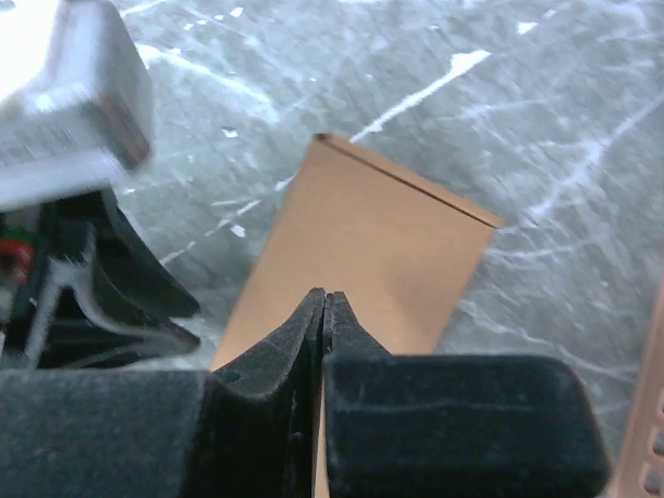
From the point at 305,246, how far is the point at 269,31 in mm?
128

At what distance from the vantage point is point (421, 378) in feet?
0.107

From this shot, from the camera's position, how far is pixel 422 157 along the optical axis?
243 mm

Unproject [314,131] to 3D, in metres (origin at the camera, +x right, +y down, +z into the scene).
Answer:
(-0.010, -0.069, 0.249)

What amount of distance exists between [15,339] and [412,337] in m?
0.179

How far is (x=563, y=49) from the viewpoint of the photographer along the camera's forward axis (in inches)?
9.00

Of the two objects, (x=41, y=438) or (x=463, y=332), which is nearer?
(x=41, y=438)

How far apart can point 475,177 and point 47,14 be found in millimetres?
206

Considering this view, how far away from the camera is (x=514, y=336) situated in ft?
0.801

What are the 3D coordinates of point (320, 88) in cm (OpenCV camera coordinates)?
(-0.6, -9.4, 24.7)

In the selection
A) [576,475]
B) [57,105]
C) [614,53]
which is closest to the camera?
[576,475]

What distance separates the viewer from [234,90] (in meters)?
0.253

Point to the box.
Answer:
(368, 252)

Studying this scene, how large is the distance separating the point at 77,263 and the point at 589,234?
24.8 centimetres

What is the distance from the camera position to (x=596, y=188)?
23.2cm

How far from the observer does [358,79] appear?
244 millimetres

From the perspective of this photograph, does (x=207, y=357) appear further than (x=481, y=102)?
Yes

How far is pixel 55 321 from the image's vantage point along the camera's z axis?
0.151 m
